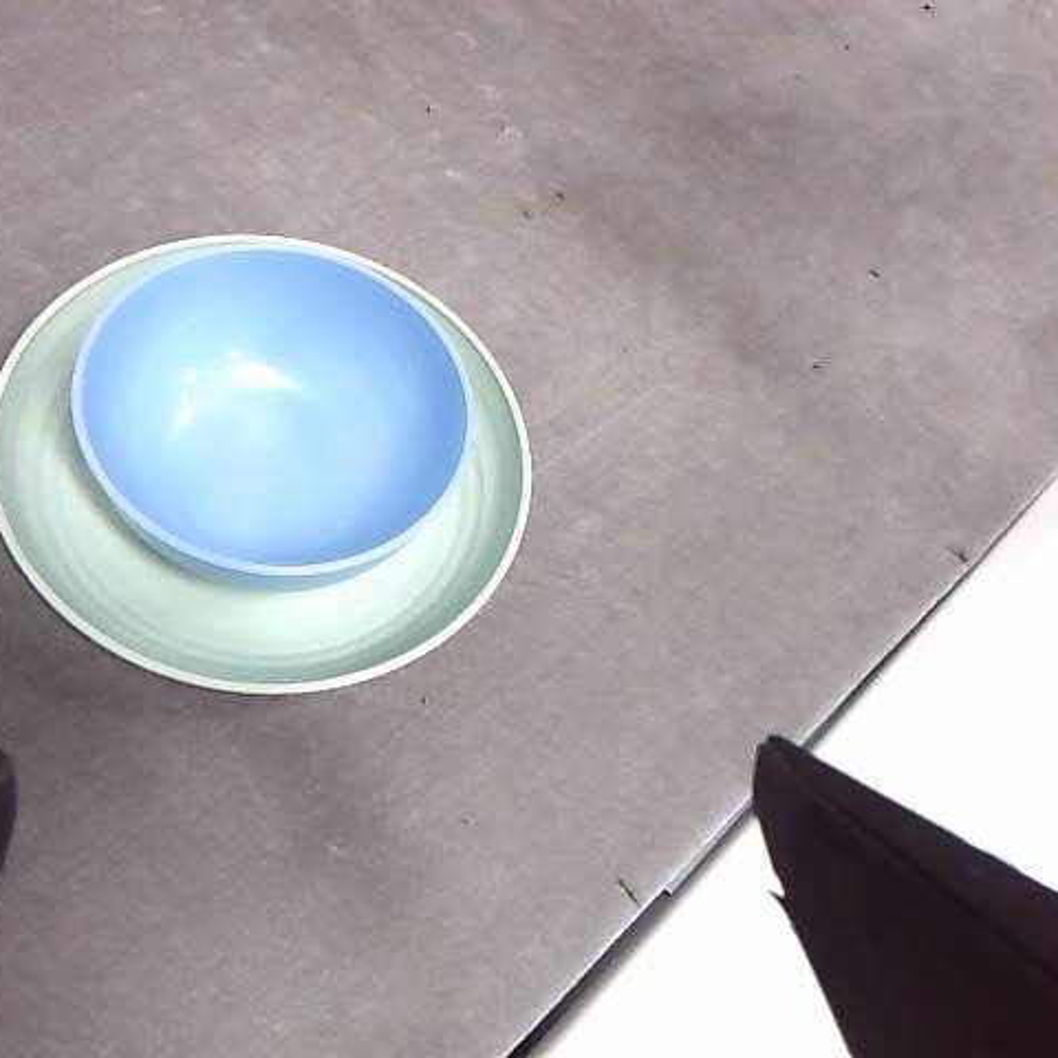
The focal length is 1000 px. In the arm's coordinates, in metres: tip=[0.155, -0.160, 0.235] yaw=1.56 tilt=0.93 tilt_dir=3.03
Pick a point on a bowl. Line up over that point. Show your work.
Bowl: pixel (272, 413)
Going straight down, the gripper lands at: (295, 1010)
Gap right in the image ≈ -0.021 m
Gap up in the image ≈ 0.211 m
Image right, in the arm's axes = (cos(yaw), sin(yaw)) = (cos(1.56), sin(1.56)) = (0.011, 1.000)
Image up, in the arm's axes = (-sin(yaw), cos(yaw)) = (-1.000, 0.011)
Move = gap right · image right + gap up · image up = -0.021 · (0.011, 1.000) + 0.211 · (-1.000, 0.011) = (-0.211, -0.019) m
New position = tip + move = (0.155, -0.160) + (-0.211, -0.019) = (-0.056, -0.179) m
Distance to move = √((-0.211)² + (-0.019)²) = 0.212 m
Lined up before moving (within 0.02 m)? 0.212 ≥ 0.02, so no
